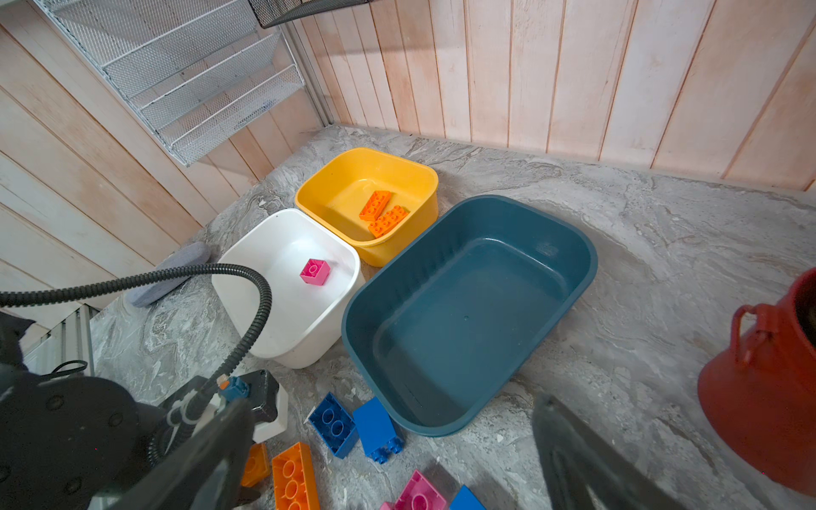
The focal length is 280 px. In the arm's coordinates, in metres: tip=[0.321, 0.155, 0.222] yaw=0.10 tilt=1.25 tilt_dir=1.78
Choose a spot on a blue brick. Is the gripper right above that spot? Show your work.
Blue brick: at (332, 422)
Where the gripper would land: (456, 486)
Gap right in the image: about -0.116 m
Gap up in the image: about 0.055 m
Image right, in the arm's axes = (cos(yaw), sin(yaw)) = (cos(0.10), sin(0.10)) = (0.995, 0.100)
Image up, in the arm's axes = (-sin(yaw), cos(yaw)) = (-0.100, 0.995)
Move = gap right * image right + gap up * image up = -0.116 * (0.995, 0.100) + 0.055 * (-0.100, 0.995) = (-0.121, 0.043) m
New position = tip + move = (0.321, 0.155) + (-0.121, 0.043) = (0.200, 0.198) m
Length of the move = sqrt((-0.121)^2 + 0.043^2) = 0.128 m
Lined up (within 0.02 m)? 0.128 >= 0.02, so no
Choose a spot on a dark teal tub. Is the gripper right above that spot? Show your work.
Dark teal tub: at (457, 310)
Where the gripper would land: (456, 486)
Gap right in the image: about 0.025 m
Gap up in the image: about 0.156 m
Image right, in the arm's axes = (cos(yaw), sin(yaw)) = (cos(0.10), sin(0.10)) = (0.995, 0.100)
Image up, in the arm's axes = (-sin(yaw), cos(yaw)) = (-0.100, 0.995)
Move = gap right * image right + gap up * image up = 0.025 * (0.995, 0.100) + 0.156 * (-0.100, 0.995) = (0.009, 0.158) m
New position = tip + move = (0.321, 0.155) + (0.009, 0.158) = (0.330, 0.313) m
Length of the move = sqrt(0.009^2 + 0.158^2) = 0.158 m
Lined up (within 0.02 m)? 0.158 >= 0.02, so no
